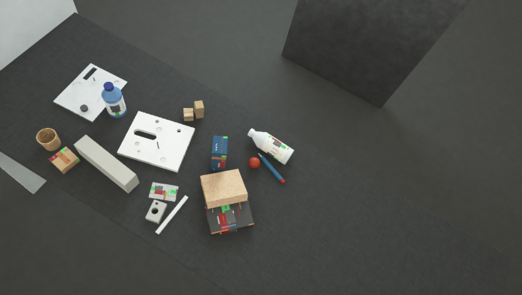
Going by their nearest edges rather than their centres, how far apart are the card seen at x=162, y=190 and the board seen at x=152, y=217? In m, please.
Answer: 0.009
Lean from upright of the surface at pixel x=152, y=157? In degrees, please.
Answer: 90
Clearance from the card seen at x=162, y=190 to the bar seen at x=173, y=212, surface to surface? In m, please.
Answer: 0.016
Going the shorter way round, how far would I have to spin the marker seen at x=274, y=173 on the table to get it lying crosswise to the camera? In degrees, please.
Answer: 50
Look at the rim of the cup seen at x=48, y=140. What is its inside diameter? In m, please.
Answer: 0.052
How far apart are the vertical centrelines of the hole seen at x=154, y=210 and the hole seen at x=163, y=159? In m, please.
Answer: 0.179
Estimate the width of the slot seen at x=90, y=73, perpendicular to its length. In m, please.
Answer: 0.018
